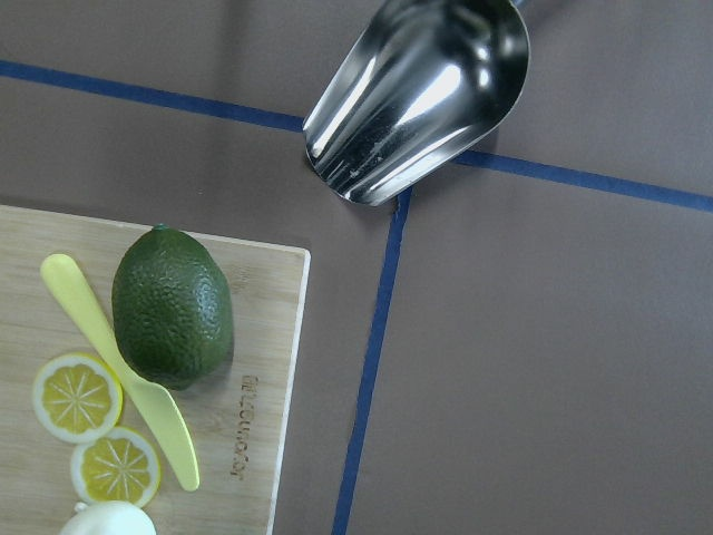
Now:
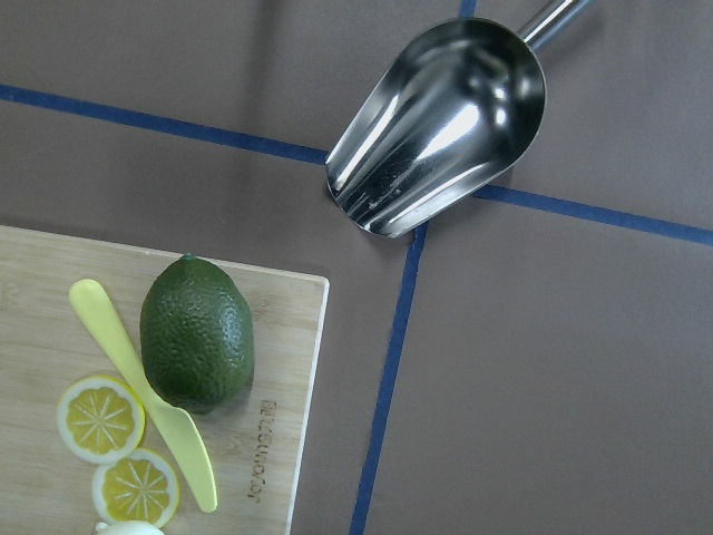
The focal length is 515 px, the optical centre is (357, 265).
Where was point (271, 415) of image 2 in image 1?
[252, 390]
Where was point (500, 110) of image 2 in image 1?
[483, 71]
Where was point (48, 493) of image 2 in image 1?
[26, 474]
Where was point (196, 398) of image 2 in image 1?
[171, 372]
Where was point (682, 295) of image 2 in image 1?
[673, 262]
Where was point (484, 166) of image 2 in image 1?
[467, 129]
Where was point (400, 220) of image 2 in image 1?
[381, 187]
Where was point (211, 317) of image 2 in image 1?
[184, 287]
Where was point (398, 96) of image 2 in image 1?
[376, 57]
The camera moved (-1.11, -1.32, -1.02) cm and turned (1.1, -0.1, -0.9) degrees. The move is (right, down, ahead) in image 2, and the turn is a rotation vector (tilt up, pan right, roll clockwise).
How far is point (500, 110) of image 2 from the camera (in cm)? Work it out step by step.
In image 1: (483, 71)
Lens distortion: small
Corrected for the turn = (483, 71) rotated by (-1.1, 0.1, 0.9) degrees = (486, 84)
Parallax in y = 84 - 110 = -26 px
Pixels from centre = 84 - 265 = -181 px
Depth = (focal length * move down - pixels from centre * move ahead) / parallax = (515 * (-1.32) - (-181) * (-1.02)) / (-26) = (-679.8 - 184.62) / (-26) = -864.42 / (-26) = 33.2 cm
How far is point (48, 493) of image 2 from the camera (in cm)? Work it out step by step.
In image 1: (26, 474)
Lens distortion: small
Corrected for the turn = (26, 474) rotated by (-1.1, 0.1, 0.9) degrees = (21, 480)
Parallax in x = 21 - 48 = -27 px
Pixels from centre = 21 - 357 = -336 px
Depth = (focal length * move right - pixels from centre * move ahead) / parallax = (515 * (-1.11) - (-336) * (-1.02)) / (-27) = (-571.65 - 342.72) / (-27) = -914.37 / (-27) = 33.9 cm
